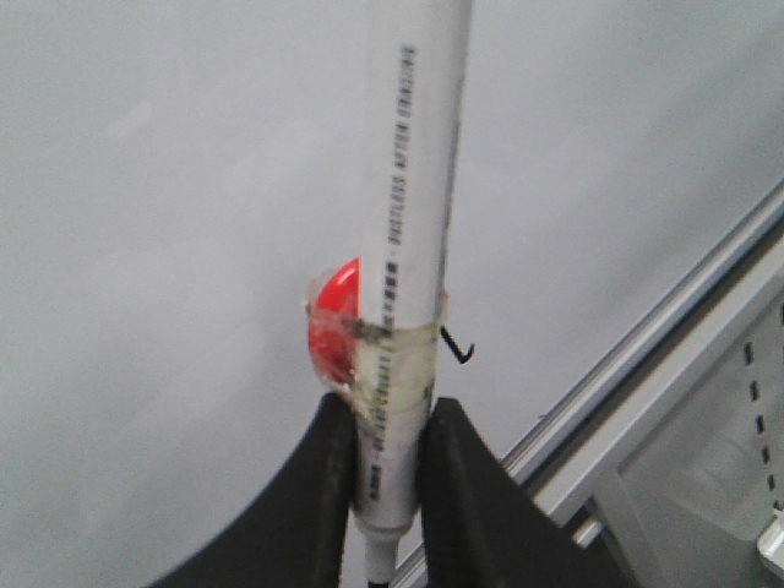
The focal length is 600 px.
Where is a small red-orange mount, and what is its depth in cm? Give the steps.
Pixel: (331, 339)
Edges: (326, 377), (339, 268)
Size in pixels = sqrt((339 - 326)^2 + (377 - 268)^2) = 110 px
Real size ≈ 2.0 cm
Depth = focal length * real size / size in pixels = 600 * 2.0 / 110 = 10.9 cm
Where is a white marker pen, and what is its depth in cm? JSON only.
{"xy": [418, 36], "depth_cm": 7.9}
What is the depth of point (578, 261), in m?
0.27
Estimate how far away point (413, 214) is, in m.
0.09
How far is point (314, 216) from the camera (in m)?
0.20
